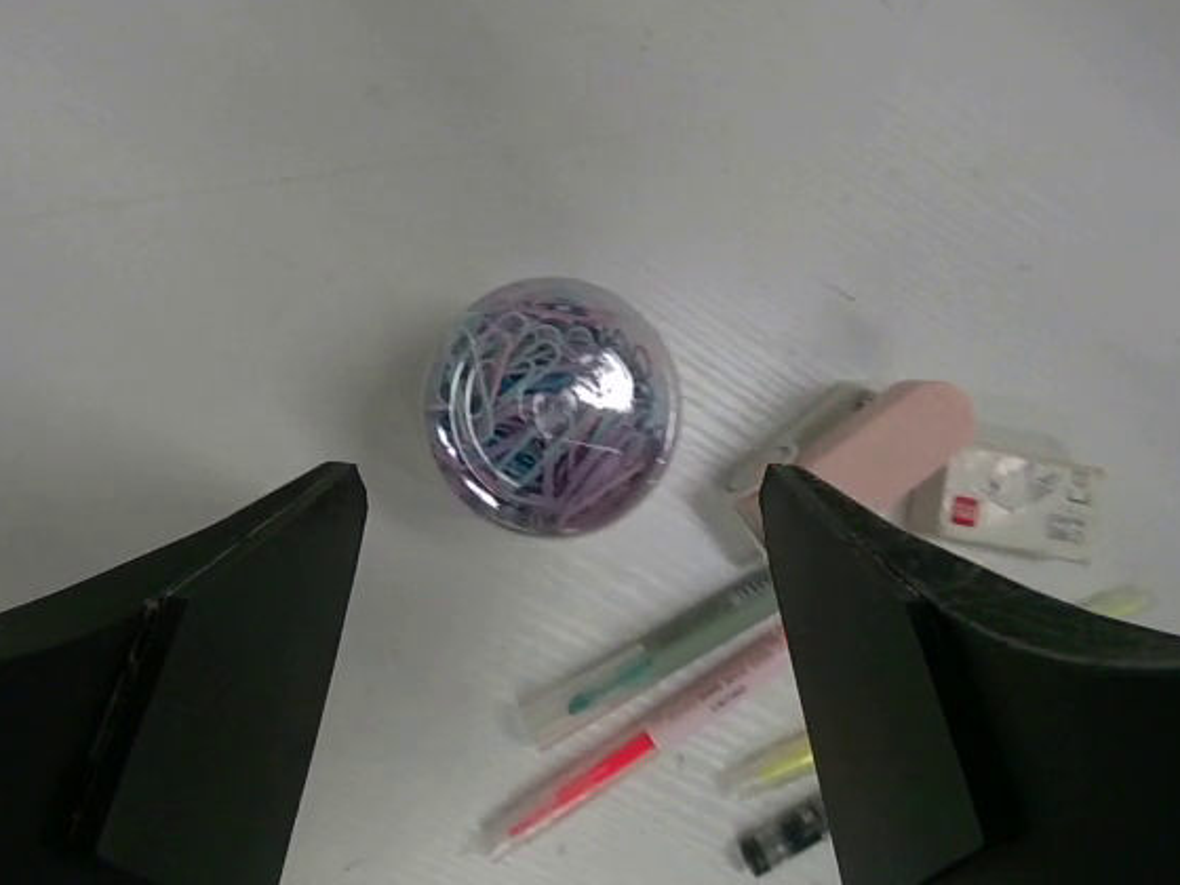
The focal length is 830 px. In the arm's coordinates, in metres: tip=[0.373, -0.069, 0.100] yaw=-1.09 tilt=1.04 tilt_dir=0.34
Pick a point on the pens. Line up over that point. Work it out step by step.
Pens: pixel (662, 730)
Spot straight below the gripper: (529, 485)
Offset right in the image ≈ 0.045 m
Offset up in the image ≈ -0.067 m
Image right, in the arm's axes = (cos(yaw), sin(yaw)) = (cos(-1.09), sin(-1.09)) = (0.462, -0.887)
Image up, in the arm's axes = (-sin(yaw), cos(yaw)) = (0.887, 0.462)
Move = offset right × image right + offset up × image up = 0.045 × (0.462, -0.887) + (-0.067) × (0.887, 0.462) = (-0.039, -0.071) m
New position = tip + move = (0.373, -0.069) + (-0.039, -0.071) = (0.334, -0.140) m
Length of the move = √((-0.039)² + (-0.071)²) = 0.081 m
Already lined up (within 0.02 m)? 0.081 ≥ 0.02, so no
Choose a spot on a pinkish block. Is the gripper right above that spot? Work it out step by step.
Pinkish block: pixel (892, 445)
Spot straight below the gripper: (529, 485)
Offset right in the image ≈ 0.098 m
Offset up in the image ≈ 0.010 m
Image right, in the arm's axes = (cos(yaw), sin(yaw)) = (cos(-1.09), sin(-1.09)) = (0.462, -0.887)
Image up, in the arm's axes = (-sin(yaw), cos(yaw)) = (0.887, 0.462)
Move = offset right × image right + offset up × image up = 0.098 × (0.462, -0.887) + 0.010 × (0.887, 0.462) = (0.054, -0.082) m
New position = tip + move = (0.373, -0.069) + (0.054, -0.082) = (0.427, -0.151) m
Length of the move = √(0.054² + (-0.082)²) = 0.098 m
Lined up (within 0.02 m)? 0.098 ≥ 0.02, so no
